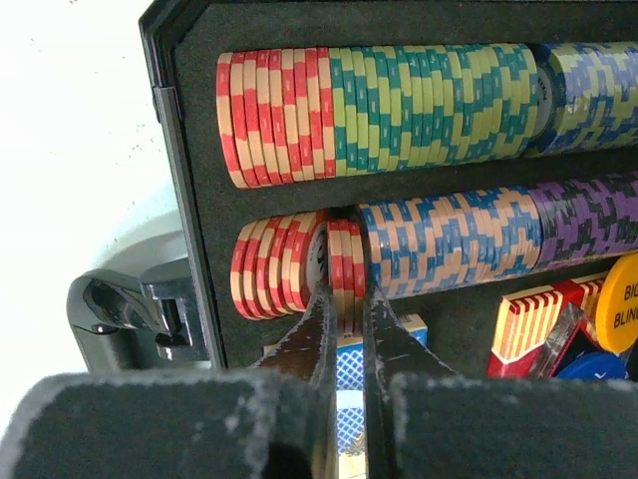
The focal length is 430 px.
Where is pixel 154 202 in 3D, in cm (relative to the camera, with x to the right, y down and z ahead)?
(-6.9, -1.6, 18.5)

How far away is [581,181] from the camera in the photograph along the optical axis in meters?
0.166

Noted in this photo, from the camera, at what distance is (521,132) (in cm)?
13.4

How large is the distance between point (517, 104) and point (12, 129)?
0.175m

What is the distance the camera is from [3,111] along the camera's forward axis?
0.159 meters

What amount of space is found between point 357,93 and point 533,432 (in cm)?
10.4

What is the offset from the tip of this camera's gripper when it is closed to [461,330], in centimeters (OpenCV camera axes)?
(5.2, 2.3, 3.9)

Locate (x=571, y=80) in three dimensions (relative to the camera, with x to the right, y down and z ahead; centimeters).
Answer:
(8.2, -5.2, 13.2)

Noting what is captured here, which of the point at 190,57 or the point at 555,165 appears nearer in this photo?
the point at 190,57

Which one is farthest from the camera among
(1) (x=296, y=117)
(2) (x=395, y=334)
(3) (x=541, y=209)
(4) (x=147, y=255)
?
(4) (x=147, y=255)

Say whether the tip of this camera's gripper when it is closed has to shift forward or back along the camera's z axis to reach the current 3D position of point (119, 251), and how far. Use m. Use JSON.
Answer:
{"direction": "forward", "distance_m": 0.042}

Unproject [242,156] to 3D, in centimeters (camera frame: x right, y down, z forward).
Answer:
(-2.0, -2.2, 11.8)

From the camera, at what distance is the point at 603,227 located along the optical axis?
16.0 centimetres

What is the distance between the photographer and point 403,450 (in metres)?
0.031

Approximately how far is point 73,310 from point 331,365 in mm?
147

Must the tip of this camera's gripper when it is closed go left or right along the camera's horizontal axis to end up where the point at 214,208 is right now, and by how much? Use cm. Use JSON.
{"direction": "left", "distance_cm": 4.4}

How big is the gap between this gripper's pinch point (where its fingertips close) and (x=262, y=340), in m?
0.041

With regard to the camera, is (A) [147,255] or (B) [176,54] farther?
(A) [147,255]

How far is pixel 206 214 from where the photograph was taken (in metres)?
0.138

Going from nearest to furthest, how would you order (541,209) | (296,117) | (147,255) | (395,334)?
(395,334) < (296,117) < (541,209) < (147,255)

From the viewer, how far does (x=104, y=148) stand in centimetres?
17.1

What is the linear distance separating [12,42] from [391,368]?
6.44 inches

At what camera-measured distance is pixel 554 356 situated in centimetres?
19.0

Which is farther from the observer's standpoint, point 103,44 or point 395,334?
point 103,44

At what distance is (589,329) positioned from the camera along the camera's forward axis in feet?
0.619

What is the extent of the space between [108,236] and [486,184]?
0.156 m

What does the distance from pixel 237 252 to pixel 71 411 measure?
107 mm
